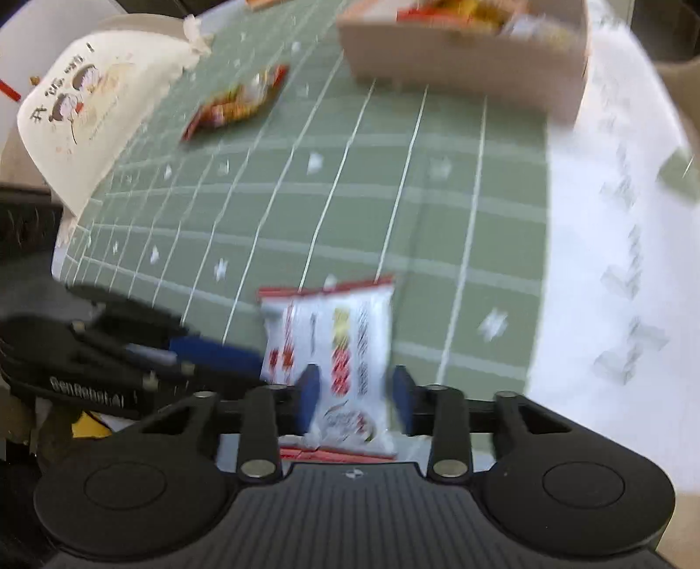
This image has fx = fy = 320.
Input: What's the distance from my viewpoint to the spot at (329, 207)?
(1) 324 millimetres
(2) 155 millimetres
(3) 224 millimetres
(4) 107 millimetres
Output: 3
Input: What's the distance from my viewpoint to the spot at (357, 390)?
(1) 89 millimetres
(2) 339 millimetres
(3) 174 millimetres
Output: 3
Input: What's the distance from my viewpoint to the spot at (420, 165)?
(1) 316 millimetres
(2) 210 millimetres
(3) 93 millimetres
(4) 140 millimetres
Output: 2
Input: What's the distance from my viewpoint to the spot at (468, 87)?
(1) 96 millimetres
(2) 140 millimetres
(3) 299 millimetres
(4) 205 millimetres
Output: 4
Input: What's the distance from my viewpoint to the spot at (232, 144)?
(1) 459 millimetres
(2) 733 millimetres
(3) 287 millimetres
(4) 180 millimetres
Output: 3
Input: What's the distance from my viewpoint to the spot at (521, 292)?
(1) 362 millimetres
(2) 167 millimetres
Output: 2
